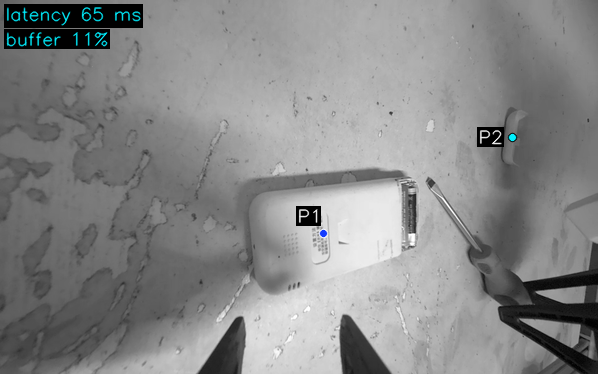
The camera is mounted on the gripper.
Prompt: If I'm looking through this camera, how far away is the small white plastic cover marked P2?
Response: around 23 cm

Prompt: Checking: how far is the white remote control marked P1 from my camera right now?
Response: around 13 cm

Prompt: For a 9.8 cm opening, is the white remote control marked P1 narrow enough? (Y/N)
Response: Y

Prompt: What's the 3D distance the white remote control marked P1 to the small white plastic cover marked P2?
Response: around 27 cm

